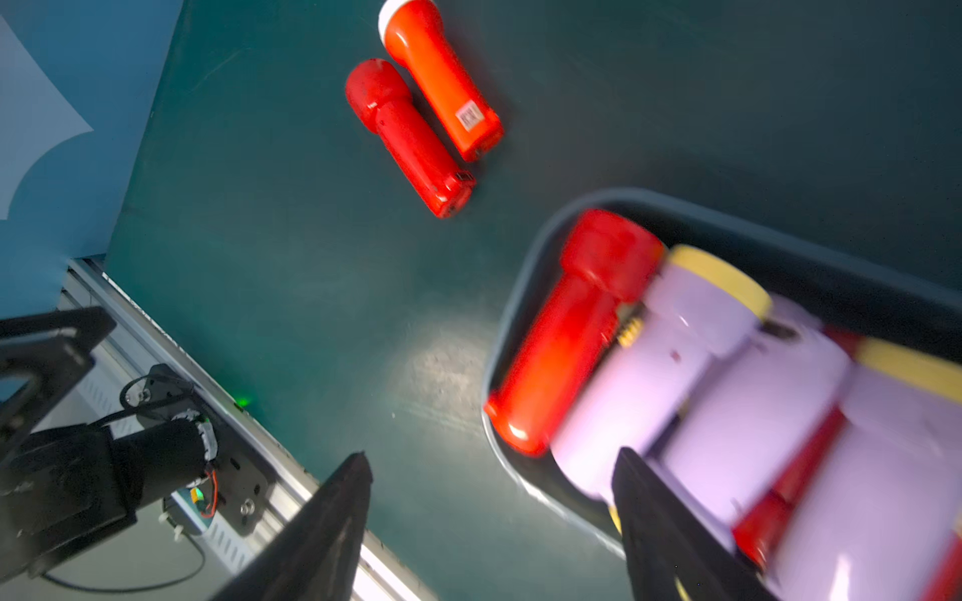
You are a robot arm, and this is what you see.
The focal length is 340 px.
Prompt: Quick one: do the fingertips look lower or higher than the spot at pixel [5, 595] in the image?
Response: The fingertips are higher in the image.

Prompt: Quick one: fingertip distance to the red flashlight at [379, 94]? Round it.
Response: Distance is 25 centimeters.

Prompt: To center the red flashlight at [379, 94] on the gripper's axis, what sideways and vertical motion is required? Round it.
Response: It's 8 centimeters to the left and 9 centimeters up in the gripper's frame.

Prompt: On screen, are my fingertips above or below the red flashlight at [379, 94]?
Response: The fingertips appear below the red flashlight at [379, 94] in the camera image.

